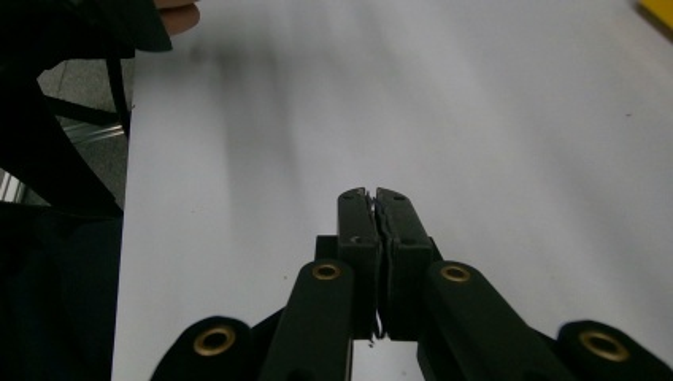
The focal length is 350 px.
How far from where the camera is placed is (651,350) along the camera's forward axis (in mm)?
141

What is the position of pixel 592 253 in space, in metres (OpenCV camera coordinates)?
(0.122, 0.030, 0.162)

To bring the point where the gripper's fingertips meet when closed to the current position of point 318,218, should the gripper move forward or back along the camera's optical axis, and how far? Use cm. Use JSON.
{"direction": "forward", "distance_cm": 7.6}

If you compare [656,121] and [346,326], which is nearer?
[346,326]

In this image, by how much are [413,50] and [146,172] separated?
0.647ft

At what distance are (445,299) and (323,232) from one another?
12.3 centimetres

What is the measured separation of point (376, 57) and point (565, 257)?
170 mm

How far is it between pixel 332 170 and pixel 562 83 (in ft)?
0.506

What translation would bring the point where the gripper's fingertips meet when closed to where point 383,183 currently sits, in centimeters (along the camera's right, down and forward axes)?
(1.8, -1.0, 8.2)

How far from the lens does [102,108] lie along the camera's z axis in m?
1.167

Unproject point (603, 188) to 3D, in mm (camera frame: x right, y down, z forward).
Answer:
(139, -1, 177)

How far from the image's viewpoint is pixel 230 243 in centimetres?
18.8

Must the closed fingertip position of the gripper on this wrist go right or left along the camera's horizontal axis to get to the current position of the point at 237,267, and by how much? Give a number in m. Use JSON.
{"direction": "left", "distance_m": 0.061}

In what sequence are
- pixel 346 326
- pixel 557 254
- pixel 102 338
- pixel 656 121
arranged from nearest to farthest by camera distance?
pixel 346 326, pixel 557 254, pixel 656 121, pixel 102 338

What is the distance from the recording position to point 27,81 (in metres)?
0.237

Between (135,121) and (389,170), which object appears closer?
(389,170)

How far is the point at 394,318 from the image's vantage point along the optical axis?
0.080 m

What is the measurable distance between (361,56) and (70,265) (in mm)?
271

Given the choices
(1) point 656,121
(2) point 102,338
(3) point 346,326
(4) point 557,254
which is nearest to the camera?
(3) point 346,326

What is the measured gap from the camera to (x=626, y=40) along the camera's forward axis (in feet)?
0.736

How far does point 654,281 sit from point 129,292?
0.831 feet

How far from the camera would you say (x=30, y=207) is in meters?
0.302

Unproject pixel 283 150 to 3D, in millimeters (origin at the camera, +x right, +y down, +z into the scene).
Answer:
(-33, -25, 214)

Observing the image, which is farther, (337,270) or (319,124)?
(319,124)

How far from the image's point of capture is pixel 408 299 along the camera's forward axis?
3.09 inches

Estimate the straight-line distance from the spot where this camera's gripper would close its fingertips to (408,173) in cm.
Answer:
9.1

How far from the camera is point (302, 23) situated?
0.892ft
